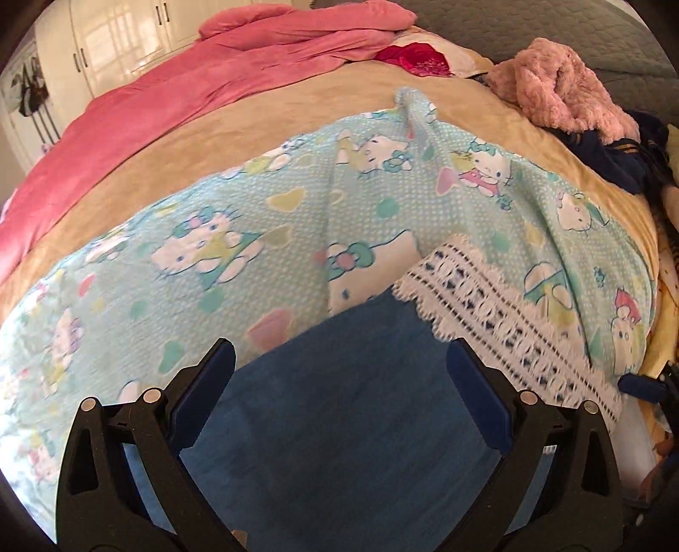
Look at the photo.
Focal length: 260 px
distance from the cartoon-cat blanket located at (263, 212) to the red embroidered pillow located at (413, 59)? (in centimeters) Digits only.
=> 75.4
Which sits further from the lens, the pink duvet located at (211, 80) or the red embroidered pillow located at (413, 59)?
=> red embroidered pillow
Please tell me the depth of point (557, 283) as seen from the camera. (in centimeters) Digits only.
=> 16.9
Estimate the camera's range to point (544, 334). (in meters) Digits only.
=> 0.133
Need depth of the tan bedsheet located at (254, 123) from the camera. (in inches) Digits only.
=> 15.4
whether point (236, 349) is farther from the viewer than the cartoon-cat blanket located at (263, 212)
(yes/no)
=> no
